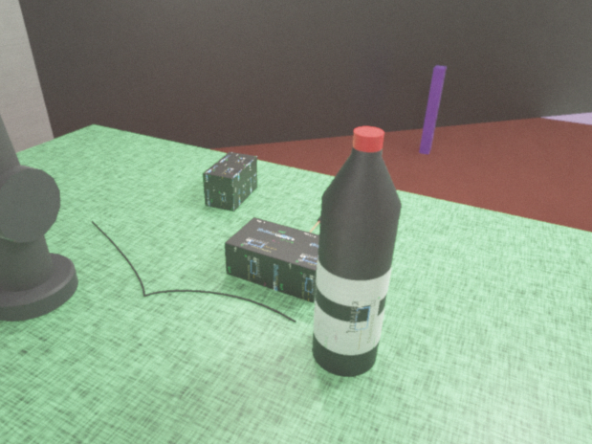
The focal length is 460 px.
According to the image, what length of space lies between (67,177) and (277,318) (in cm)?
68.5

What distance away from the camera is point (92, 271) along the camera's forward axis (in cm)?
75.8

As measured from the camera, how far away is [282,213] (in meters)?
0.942

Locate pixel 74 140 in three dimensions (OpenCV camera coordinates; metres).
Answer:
(-0.620, -0.228, 1.267)

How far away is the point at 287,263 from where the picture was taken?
2.262ft

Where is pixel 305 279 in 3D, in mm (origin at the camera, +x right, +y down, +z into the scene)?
(14, 87, 688)

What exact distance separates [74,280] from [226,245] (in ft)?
0.783

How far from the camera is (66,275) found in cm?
69.1

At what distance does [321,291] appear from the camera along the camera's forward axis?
1.774 feet

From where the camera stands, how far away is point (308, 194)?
1.019m

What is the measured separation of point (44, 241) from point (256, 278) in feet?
1.049

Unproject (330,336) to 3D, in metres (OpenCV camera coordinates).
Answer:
(0.042, 0.140, 0.558)

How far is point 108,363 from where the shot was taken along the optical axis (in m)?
0.592

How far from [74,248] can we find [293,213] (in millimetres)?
418

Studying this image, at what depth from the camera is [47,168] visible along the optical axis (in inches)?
43.31

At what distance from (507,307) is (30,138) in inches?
58.77

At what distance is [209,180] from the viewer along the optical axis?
3.033 feet
